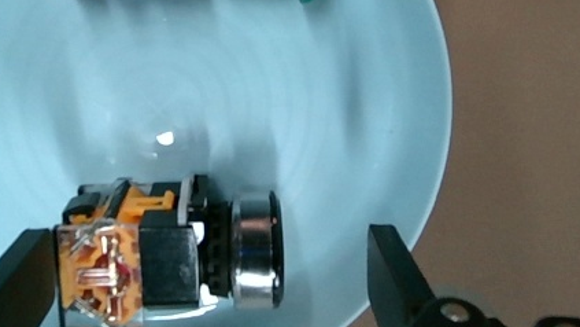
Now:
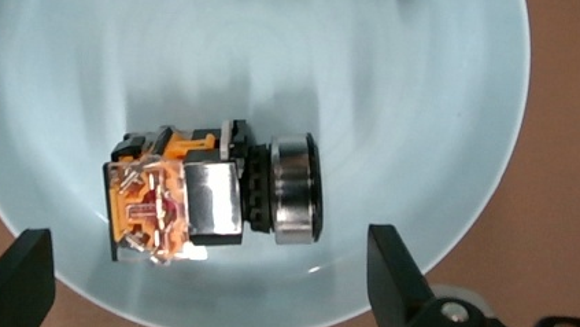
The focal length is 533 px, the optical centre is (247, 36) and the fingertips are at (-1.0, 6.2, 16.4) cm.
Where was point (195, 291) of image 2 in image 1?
out of view
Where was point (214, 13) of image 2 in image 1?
[117, 61]
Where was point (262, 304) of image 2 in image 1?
out of view
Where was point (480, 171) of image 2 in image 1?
[416, 189]
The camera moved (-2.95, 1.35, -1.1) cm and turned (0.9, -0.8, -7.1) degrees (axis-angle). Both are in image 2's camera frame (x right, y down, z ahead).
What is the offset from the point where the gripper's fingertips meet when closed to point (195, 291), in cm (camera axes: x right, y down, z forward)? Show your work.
Same point in image 1: out of view, so can't triangulate
Depth by eye: about 19.1 cm
Right of the camera = (x - centre x) * depth / focal length = (195 - 247) * 19.1 / 533 = -1.9 cm
Down from the camera = (y - centre y) * depth / focal length = (291 - 36) * 19.1 / 533 = 9.1 cm
Offset = (right, down, depth) - fingertips = (-1.9, 9.1, 19.1) - (-1.0, 6.2, 16.4) = (-0.9, 2.9, 2.7) cm
Between the fingers? no
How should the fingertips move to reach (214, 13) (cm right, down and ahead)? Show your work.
Same point in image 1: (117, 61)
Lens distortion: small
With the camera's turn undone = (117, 61) rotated by (-0.9, 0.8, 7.1) degrees = (122, 54)
Parallax in x = 122 - 214 = -92 px
Pixels from centre = 122 - 247 = -125 px
Depth = (focal length * move right - pixels from centre * move ahead) / parallax = (533 * (-2.95) - (-125) * (-1.1)) / (-92) = (-1572.35 - 137.5) / (-92) = -1709.85 / (-92) = 18.6 cm
Right of the camera = (x - centre x) * depth / focal length = (214 - 247) * 18.6 / 533 = -1.2 cm
Down from the camera = (y - centre y) * depth / focal length = (13 - 36) * 18.6 / 533 = -0.8 cm
Offset = (right, down, depth) - fingertips = (-1.2, -0.8, 18.6) - (-1.0, 6.2, 16.4) = (-0.2, -7.0, 2.2) cm
Between the fingers? no
